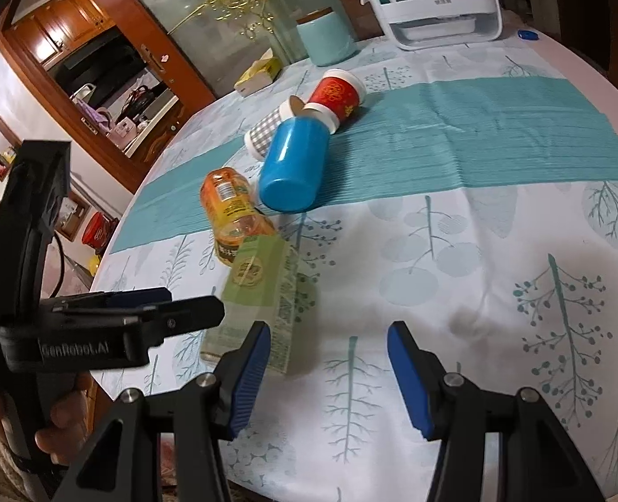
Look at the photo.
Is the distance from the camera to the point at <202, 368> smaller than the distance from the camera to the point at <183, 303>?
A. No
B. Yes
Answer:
A
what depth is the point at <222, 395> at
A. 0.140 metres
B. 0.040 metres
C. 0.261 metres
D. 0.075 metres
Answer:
D
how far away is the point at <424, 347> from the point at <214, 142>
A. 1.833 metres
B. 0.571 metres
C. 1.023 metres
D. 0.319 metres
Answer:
B
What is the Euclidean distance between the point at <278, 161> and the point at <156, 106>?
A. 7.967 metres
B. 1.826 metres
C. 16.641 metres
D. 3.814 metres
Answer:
B
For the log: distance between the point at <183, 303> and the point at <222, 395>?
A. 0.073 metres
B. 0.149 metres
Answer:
A
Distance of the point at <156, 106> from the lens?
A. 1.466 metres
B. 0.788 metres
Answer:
A
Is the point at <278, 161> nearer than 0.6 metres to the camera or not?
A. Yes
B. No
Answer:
A
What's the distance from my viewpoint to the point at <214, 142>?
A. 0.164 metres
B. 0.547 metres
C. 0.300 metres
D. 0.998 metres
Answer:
B
